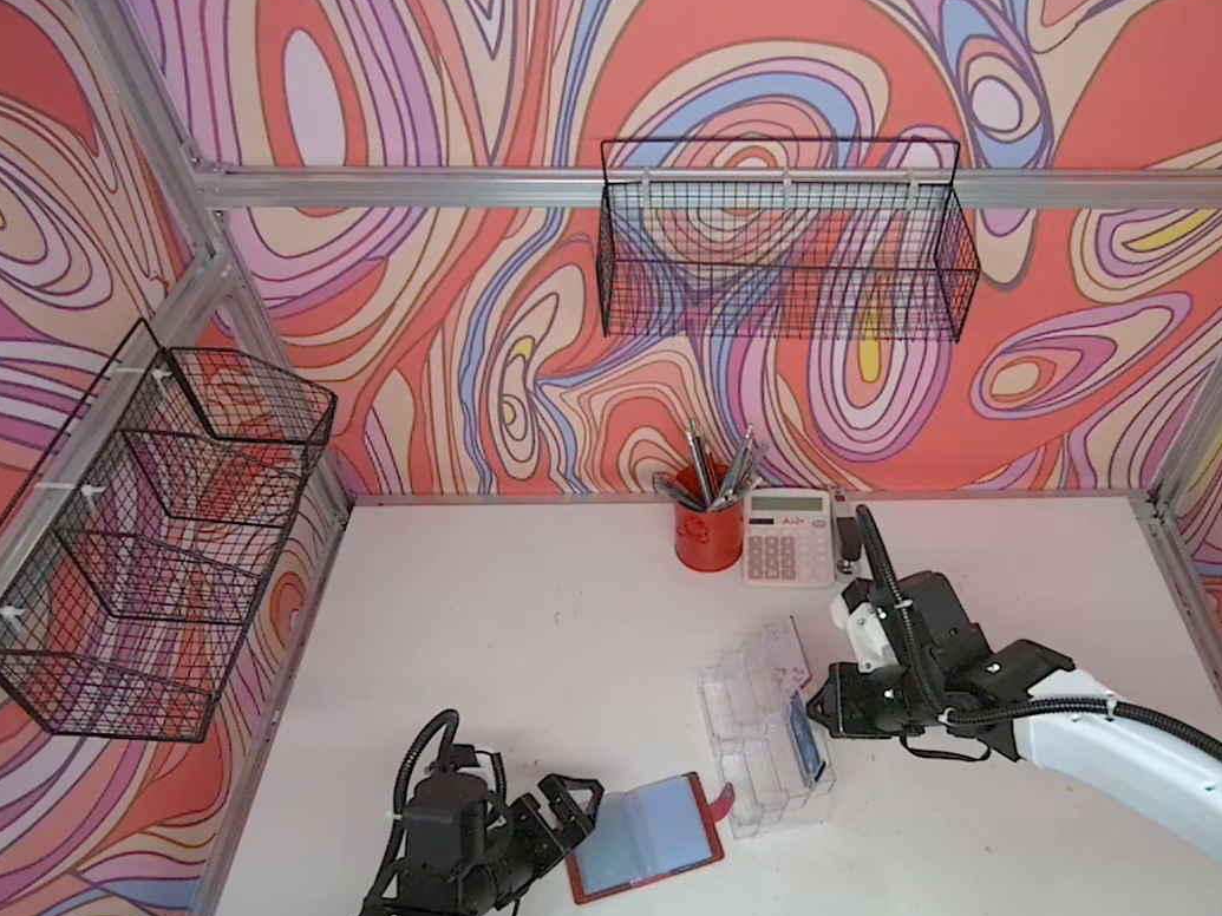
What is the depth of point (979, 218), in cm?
99.3
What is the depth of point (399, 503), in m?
1.27
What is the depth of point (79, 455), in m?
0.74
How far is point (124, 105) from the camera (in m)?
0.83
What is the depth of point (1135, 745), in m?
0.54
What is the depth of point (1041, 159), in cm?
93.9
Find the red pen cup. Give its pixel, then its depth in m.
(706, 541), 1.115 m
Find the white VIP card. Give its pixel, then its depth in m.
(760, 634), 0.977 m
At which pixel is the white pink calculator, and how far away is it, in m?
(789, 531), 1.177 m
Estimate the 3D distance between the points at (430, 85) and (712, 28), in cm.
28.8
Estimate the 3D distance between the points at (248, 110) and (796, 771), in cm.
87.5
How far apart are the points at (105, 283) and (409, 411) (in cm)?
38.7
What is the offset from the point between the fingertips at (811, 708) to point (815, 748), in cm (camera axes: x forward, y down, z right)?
-1.6, 3.7, 0.2
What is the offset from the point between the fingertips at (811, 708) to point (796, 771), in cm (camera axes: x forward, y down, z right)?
2.6, 6.9, -1.3
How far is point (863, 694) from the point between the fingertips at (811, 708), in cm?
11.2
